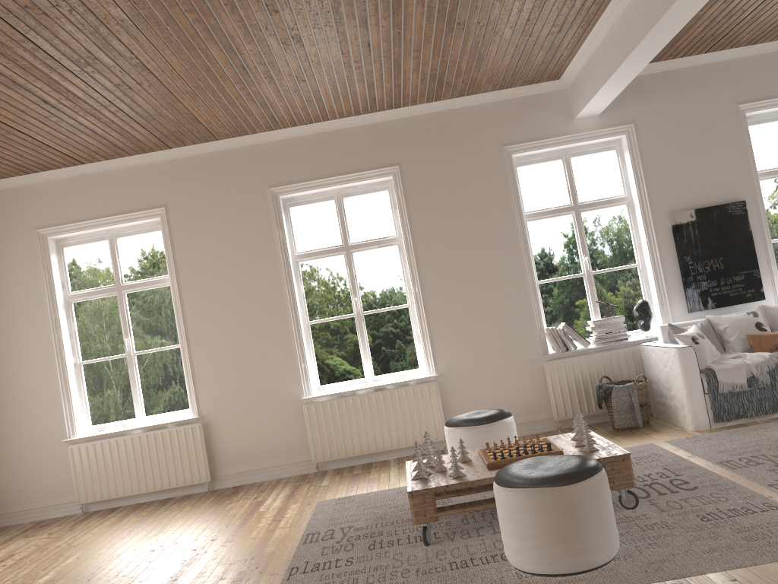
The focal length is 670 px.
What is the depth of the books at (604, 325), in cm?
612.6
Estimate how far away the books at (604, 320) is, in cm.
610.2
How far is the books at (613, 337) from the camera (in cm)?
610.6
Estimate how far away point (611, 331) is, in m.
6.096
